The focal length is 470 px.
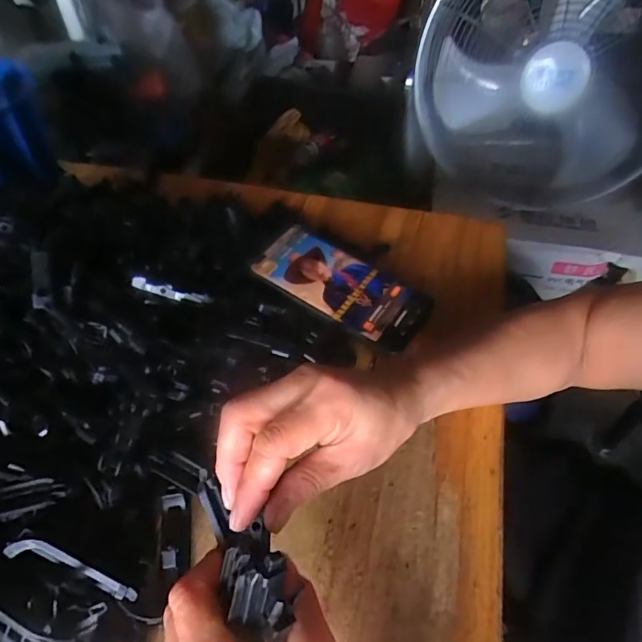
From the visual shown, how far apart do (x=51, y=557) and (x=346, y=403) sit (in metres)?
0.189

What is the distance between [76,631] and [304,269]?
0.307m

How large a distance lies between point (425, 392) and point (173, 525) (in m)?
0.188

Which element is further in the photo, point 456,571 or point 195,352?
point 195,352

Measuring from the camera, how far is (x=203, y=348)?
35.5cm

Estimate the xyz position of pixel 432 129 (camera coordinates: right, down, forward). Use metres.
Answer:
(0.210, -0.359, 0.886)

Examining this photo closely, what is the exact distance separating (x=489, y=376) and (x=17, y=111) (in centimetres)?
57.7

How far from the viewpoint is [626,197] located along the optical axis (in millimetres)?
860

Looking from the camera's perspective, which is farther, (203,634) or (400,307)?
(400,307)

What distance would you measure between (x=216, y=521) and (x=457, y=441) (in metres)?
0.191

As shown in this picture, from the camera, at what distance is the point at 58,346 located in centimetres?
31.4

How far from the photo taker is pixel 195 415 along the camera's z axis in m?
0.343

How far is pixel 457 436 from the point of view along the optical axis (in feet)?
1.128

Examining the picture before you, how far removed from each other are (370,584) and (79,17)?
1.253m

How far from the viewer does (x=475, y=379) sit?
30.8 cm

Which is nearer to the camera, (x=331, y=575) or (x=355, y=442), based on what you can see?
(x=355, y=442)

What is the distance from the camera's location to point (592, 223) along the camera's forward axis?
2.914 ft

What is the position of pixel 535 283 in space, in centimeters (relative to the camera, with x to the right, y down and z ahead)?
(41.6, -7.3, 90.4)

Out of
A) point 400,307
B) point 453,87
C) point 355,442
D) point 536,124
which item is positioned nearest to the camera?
point 355,442

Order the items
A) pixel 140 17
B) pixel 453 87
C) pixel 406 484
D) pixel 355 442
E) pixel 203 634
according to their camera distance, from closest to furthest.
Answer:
pixel 203 634, pixel 355 442, pixel 406 484, pixel 453 87, pixel 140 17

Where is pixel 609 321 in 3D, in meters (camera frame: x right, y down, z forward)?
(0.201, 0.000, 0.323)

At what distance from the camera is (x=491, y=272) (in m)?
0.452

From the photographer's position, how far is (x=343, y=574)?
0.288 m
